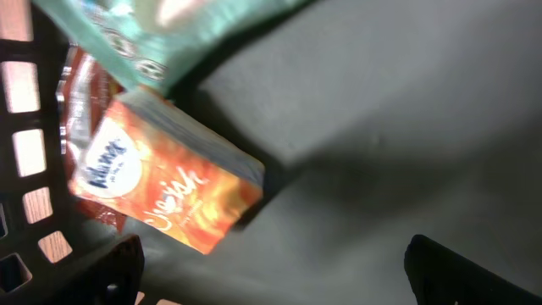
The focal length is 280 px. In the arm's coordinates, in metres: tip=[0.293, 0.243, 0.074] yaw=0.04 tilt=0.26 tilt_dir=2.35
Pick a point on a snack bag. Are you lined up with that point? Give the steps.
Snack bag: pixel (163, 170)
Going straight down, the gripper lands at: (289, 189)
Gap right in the picture ≈ -0.049 m
Gap up in the picture ≈ 0.019 m
Picture right, in the arm's axes = (cos(yaw), sin(yaw)) = (cos(0.04), sin(0.04)) = (0.999, 0.040)
Picture up, in the arm's axes = (-sin(yaw), cos(yaw)) = (-0.040, 0.999)
Move = gap right × picture right + gap up × picture up = -0.049 × (0.999, 0.040) + 0.019 × (-0.040, 0.999) = (-0.050, 0.017) m
New position = tip + move = (0.293, 0.243) + (-0.050, 0.017) = (0.243, 0.260) m
Distance to move = √((-0.050)² + 0.017²) = 0.053 m
Lined up (within 0.02 m)? 0.053 ≥ 0.02, so no
